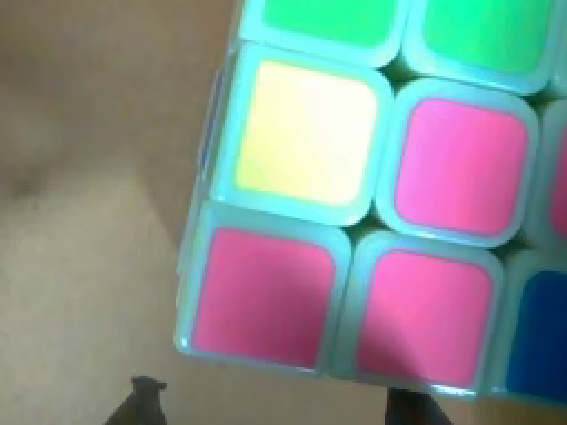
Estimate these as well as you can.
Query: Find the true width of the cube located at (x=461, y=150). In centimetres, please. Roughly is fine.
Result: 2
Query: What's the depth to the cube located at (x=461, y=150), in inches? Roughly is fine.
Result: 3
